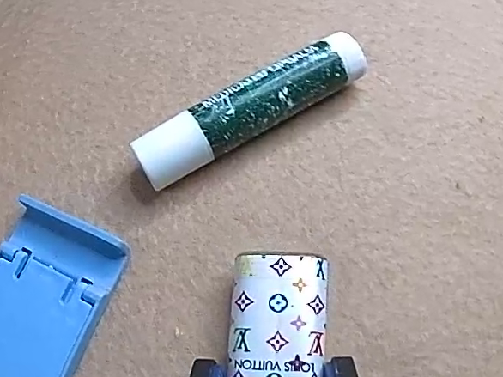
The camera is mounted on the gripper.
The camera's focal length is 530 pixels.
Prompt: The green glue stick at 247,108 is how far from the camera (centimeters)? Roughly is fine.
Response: 14 cm

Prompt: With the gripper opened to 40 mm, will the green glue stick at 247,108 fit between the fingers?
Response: Yep

